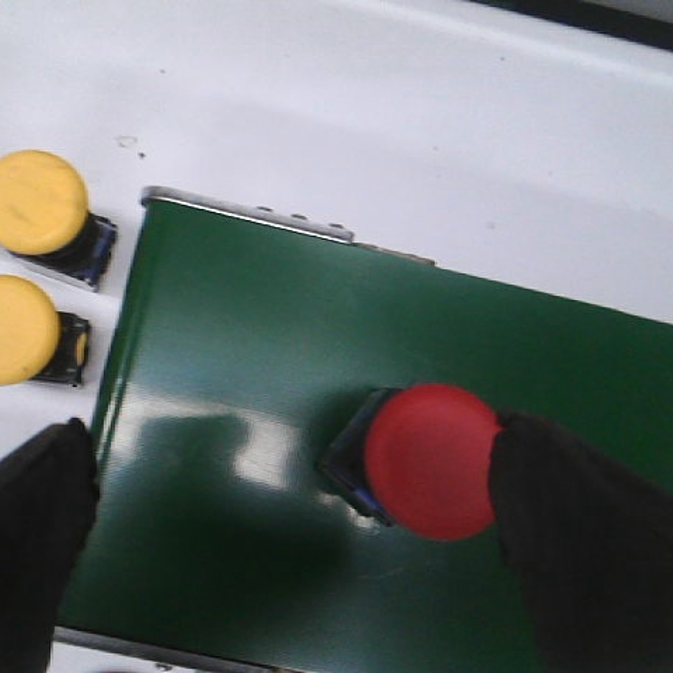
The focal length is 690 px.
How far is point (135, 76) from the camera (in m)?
0.335
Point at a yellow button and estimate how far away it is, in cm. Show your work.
Position in the image: (30, 195)
Edge pixels: (31, 150), (31, 254)
Span in pixels = 254 - 150 = 104 px
Real span ≈ 3.7 cm
Distance = focal length × real span / span in pixels = 690 × 3.7 / 104 = 24.5 cm
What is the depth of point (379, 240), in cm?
33.2
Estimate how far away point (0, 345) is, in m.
0.232
